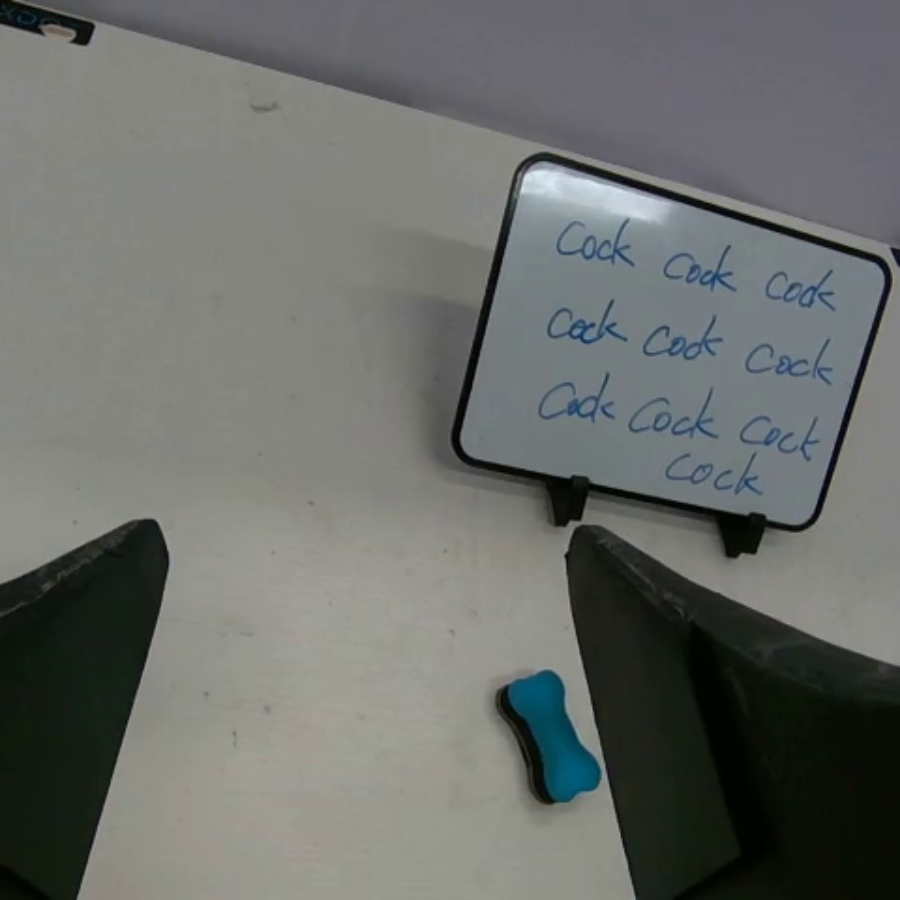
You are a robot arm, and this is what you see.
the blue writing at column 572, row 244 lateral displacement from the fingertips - 0.125 meters to the right
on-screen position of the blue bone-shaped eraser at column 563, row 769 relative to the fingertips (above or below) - below
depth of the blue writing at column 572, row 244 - 0.489 meters
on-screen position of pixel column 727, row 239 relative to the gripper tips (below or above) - above
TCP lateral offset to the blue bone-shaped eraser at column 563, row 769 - 0.106 meters to the right
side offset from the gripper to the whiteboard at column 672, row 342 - 0.201 meters to the right
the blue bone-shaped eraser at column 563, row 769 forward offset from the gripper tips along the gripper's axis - 0.048 meters
